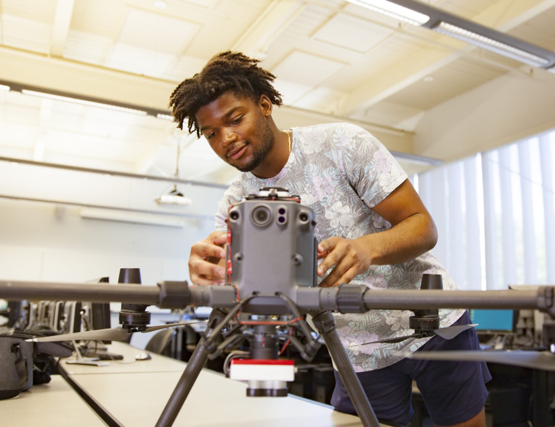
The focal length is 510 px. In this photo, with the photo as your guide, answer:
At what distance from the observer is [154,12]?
16.4 ft

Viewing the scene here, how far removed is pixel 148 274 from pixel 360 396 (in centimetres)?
942

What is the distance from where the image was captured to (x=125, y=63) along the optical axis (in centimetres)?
604

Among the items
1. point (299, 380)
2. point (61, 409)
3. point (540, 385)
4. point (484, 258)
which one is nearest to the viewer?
point (61, 409)

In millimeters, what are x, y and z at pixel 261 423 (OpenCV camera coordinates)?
(-32, 427, 1032)

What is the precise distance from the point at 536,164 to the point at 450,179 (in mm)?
1299

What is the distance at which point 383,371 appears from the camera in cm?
121

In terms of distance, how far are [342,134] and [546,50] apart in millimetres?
3922

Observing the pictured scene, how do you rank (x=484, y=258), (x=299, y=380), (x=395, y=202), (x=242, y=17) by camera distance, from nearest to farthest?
(x=395, y=202), (x=299, y=380), (x=242, y=17), (x=484, y=258)

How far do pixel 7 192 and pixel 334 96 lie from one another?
6.06 metres

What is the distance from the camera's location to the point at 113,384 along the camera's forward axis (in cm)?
161

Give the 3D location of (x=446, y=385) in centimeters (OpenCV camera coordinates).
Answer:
(38, 39, 114)

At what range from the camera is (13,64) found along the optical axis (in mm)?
5293

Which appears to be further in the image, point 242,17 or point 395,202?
point 242,17

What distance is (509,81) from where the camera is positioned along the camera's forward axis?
6.21 m

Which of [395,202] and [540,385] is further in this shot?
[540,385]

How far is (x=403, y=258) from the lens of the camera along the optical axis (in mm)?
913

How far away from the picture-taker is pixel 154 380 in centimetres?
172

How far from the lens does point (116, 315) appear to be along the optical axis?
30.6ft

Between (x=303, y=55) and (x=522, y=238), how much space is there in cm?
323

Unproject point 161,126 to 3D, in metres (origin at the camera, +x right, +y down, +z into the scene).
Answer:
(-1.71, -1.29, 7.49)

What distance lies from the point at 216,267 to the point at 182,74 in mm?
5937
